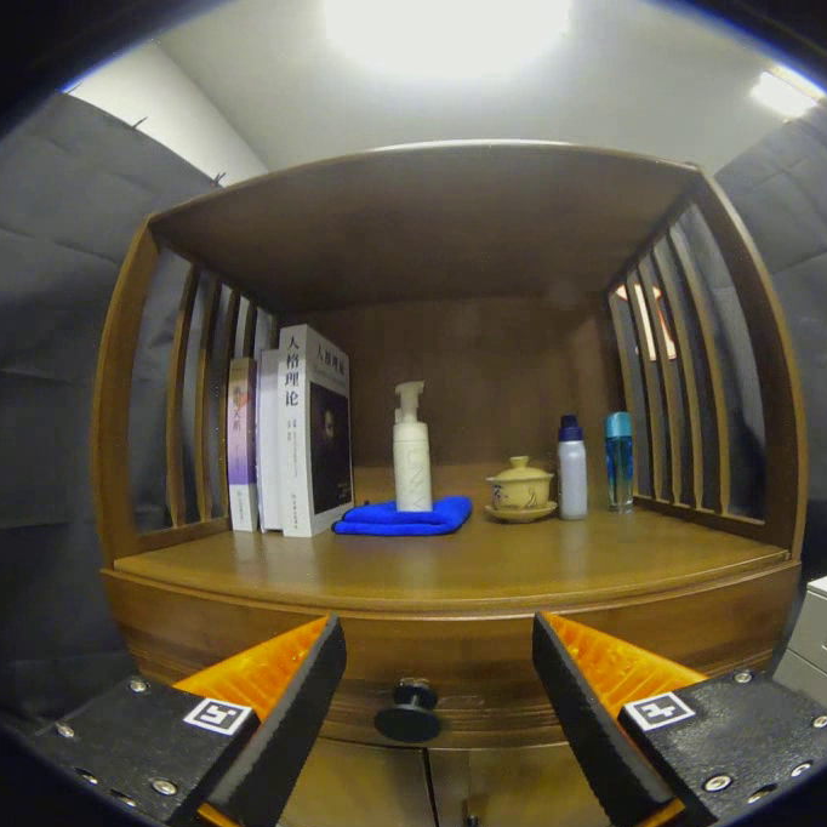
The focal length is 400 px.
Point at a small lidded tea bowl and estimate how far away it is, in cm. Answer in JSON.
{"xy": [519, 490], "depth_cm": 44.4}
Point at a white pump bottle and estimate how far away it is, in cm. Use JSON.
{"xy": [411, 450], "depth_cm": 46.6}
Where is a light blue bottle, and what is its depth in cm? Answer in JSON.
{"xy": [617, 458], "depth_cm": 46.5}
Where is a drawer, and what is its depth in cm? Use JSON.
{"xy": [446, 661], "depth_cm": 20.1}
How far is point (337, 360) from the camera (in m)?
0.518
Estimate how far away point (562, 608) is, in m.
0.203
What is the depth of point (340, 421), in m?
0.525
